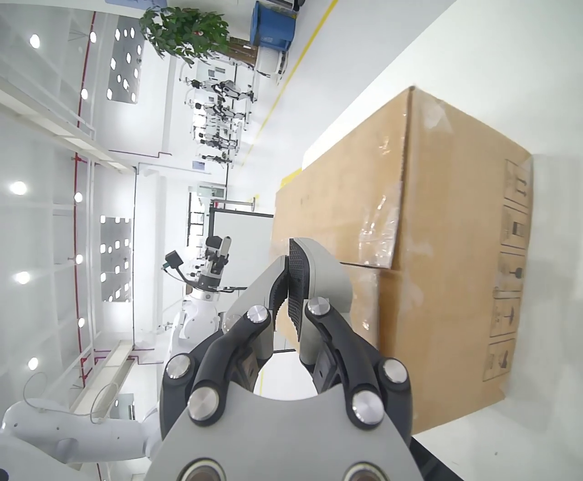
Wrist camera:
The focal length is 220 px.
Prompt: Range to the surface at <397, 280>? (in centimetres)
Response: 14.3

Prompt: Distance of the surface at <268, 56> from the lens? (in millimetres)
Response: 2998

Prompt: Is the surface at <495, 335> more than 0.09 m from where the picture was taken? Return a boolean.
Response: True

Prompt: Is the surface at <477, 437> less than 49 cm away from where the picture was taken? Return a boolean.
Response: True

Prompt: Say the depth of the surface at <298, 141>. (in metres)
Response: 2.441

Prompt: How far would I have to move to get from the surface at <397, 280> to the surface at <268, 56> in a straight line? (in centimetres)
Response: 394.9

